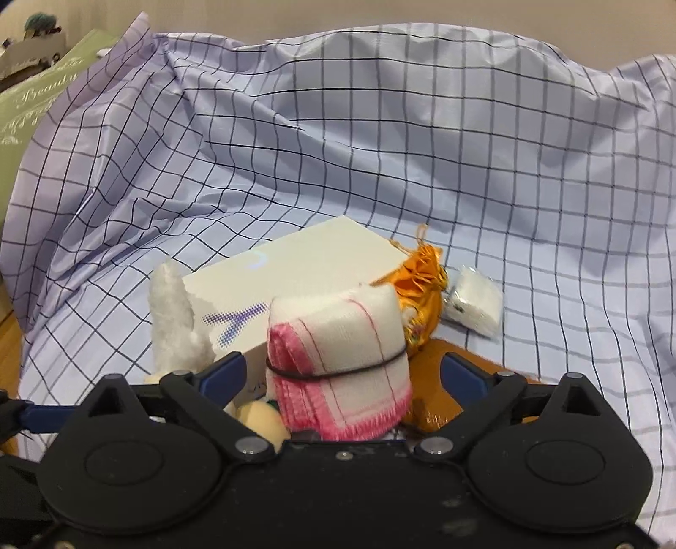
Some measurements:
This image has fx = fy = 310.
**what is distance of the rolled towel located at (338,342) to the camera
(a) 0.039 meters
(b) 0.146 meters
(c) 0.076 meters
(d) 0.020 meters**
(b) 0.146 meters

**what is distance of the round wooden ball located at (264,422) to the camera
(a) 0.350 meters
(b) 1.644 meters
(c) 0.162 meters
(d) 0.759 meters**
(c) 0.162 meters

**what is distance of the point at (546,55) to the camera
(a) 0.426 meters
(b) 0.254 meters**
(b) 0.254 meters

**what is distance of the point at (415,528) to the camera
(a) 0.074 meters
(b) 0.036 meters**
(b) 0.036 meters

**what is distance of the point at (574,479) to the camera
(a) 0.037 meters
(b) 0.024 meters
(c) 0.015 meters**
(a) 0.037 meters

